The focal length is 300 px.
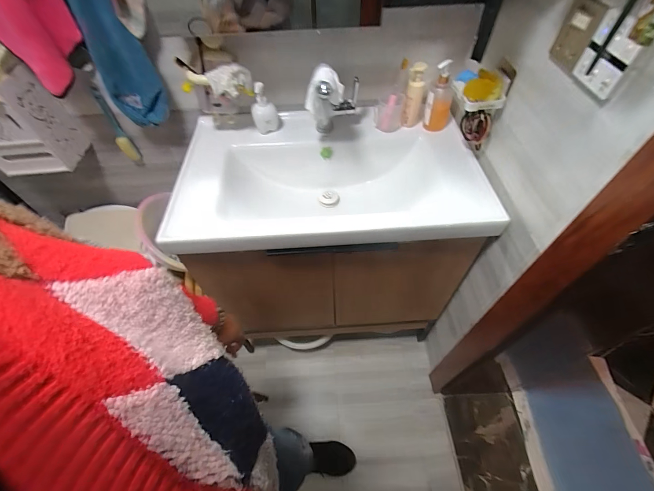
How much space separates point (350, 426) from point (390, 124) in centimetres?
113.2

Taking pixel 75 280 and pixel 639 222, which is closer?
pixel 75 280

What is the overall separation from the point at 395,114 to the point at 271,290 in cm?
65.1

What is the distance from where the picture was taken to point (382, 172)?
995 mm

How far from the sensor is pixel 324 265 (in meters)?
0.820

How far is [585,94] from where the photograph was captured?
0.477 m

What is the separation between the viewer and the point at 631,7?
1.125ft

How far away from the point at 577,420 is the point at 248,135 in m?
1.554

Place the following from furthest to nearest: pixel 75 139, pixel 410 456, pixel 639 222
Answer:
pixel 410 456
pixel 75 139
pixel 639 222

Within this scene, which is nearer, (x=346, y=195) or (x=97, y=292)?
(x=97, y=292)

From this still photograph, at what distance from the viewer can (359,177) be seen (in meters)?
1.012

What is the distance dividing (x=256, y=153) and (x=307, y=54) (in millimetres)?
313

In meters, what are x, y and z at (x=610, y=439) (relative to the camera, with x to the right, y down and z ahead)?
(1.011, 0.692, 1.084)

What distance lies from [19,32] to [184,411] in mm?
974

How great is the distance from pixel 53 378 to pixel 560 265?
0.663m

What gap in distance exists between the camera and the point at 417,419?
1191 mm

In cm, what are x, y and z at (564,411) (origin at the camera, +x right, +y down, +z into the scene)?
(91.4, 63.8, 116.9)

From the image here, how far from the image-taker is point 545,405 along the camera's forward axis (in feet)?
3.921

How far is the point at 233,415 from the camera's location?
252 mm

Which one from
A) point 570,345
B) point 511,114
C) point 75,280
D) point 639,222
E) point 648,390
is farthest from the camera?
point 648,390

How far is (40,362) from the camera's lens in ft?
0.565

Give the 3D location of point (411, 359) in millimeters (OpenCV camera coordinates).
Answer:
(370, 498, 1326)

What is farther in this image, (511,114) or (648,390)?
(648,390)
